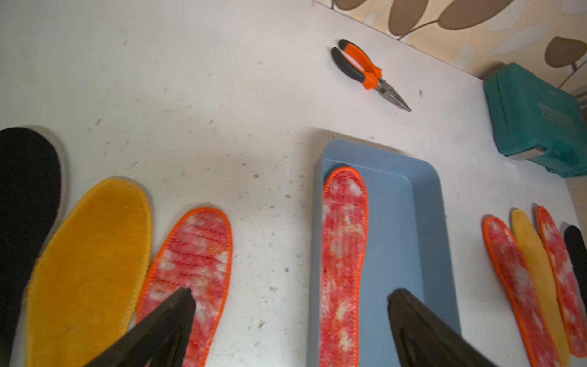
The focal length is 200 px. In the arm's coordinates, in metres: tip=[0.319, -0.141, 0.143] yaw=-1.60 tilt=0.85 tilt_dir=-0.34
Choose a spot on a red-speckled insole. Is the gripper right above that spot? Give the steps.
Red-speckled insole: pixel (345, 210)
Where the gripper would land: (249, 274)
Offset right in the image ≈ 0.115 m
Offset up in the image ≈ 0.069 m
Image right, in the arm's axes = (cos(yaw), sin(yaw)) = (cos(-1.60), sin(-1.60)) = (-0.029, -1.000)
Image up, in the arm's axes = (-sin(yaw), cos(yaw)) = (1.000, -0.029)
Move = offset right · image right + offset up · image up = 0.115 · (-0.029, -1.000) + 0.069 · (1.000, -0.029) = (0.066, -0.117) m
New position = tip + move = (0.319, -0.141) + (0.066, -0.117) = (0.385, -0.258) m
Length of the move = √(0.066² + (-0.117)²) = 0.134 m
Lined up (within 0.02 m)? 0.134 ≥ 0.02, so no
